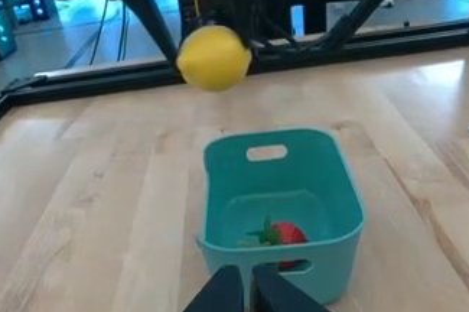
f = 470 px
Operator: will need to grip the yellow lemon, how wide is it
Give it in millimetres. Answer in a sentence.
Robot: I'd say 42 mm.
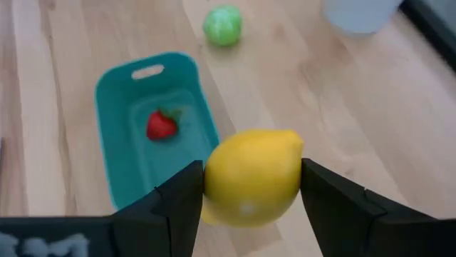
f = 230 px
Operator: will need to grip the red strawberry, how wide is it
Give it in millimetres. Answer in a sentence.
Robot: I'd say 29 mm.
